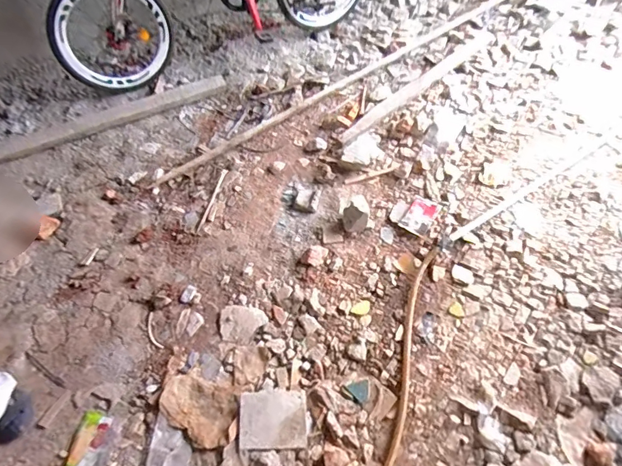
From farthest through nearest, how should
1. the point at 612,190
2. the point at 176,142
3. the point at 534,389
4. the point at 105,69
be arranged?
the point at 105,69 → the point at 176,142 → the point at 612,190 → the point at 534,389

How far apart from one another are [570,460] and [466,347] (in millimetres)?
366

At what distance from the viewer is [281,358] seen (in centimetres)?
137.3

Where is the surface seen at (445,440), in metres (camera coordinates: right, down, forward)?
(0.370, 0.568, 1.191)

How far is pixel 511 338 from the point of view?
51.78 inches

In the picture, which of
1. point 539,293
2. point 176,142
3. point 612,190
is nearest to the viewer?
point 539,293

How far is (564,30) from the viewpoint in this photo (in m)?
2.095

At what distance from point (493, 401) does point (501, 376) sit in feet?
0.258

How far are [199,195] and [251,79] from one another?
71.9 centimetres

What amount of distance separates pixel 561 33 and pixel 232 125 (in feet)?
5.365

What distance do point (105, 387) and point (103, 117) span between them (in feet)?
4.289

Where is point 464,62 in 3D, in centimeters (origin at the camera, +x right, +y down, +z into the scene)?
(71.8, -79.7, 202.7)

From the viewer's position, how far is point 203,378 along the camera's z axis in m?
1.350

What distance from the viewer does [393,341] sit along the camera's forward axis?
1.348 meters

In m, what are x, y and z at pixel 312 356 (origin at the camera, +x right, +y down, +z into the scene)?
(0.004, 0.387, 1.363)

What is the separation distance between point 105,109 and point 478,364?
1.962 meters

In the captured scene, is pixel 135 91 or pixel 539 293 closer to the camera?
pixel 539 293

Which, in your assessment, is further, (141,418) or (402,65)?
(402,65)

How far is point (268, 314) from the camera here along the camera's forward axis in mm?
1459

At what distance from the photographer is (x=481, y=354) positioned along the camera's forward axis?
4.258ft

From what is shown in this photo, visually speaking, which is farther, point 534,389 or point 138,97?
point 138,97

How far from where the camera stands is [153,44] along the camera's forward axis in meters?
2.126

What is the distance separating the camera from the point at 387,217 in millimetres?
1630
